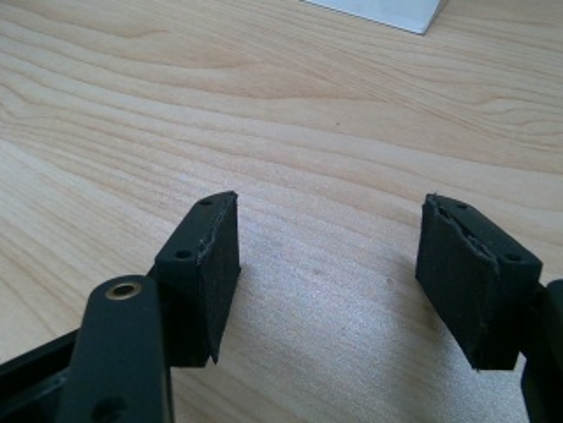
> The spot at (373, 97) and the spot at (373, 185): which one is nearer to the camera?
The spot at (373, 185)
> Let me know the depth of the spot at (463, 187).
124 mm
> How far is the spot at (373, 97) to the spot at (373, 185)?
45 mm
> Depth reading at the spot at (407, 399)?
88 mm
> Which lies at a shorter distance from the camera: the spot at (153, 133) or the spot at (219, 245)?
The spot at (219, 245)
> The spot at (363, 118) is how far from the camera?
144 mm
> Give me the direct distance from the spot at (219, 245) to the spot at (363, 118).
88 mm
